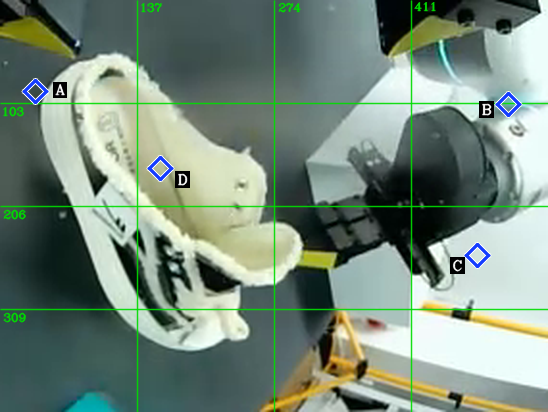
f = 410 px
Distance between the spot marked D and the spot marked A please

4.0 inches

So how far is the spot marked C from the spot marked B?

66.0 inches

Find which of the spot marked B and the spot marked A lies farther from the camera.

the spot marked B

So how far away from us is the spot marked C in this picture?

70.5 inches

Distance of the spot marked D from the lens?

10.0 inches

